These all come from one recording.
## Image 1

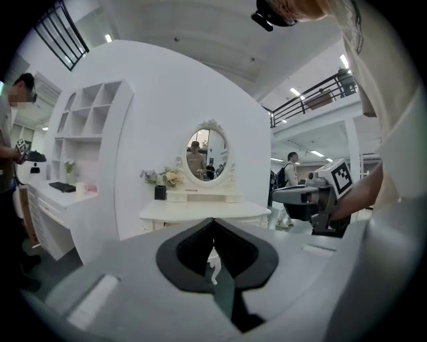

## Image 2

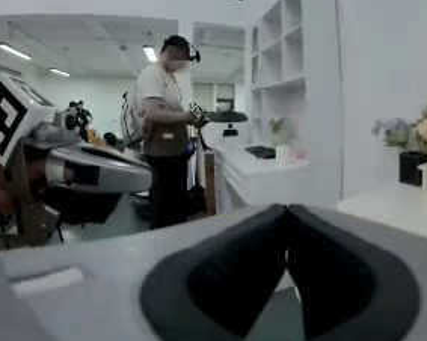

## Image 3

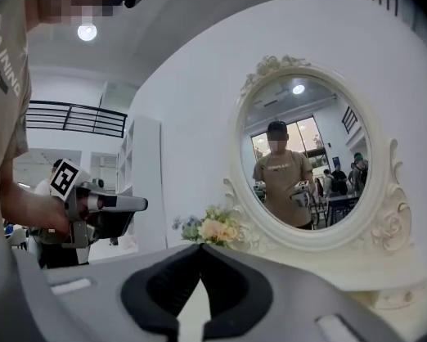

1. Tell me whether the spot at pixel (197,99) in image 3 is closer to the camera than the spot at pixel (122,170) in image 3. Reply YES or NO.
YES
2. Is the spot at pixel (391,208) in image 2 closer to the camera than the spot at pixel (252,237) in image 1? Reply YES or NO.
NO
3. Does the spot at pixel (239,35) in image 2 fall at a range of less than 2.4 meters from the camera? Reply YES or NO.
NO
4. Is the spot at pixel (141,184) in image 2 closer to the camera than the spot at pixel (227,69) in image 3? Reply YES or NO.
YES
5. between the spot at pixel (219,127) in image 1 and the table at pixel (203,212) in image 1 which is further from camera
spot at pixel (219,127) in image 1
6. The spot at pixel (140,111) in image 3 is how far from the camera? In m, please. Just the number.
1.848
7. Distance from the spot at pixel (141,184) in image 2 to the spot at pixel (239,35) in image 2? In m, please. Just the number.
3.775
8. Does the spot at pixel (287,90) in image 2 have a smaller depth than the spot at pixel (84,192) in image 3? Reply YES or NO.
NO
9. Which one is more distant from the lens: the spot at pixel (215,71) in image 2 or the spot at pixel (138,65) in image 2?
spot at pixel (138,65) in image 2
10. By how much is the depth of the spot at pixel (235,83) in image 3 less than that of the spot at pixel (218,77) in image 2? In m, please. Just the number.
4.283
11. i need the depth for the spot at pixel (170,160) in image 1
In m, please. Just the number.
0.993
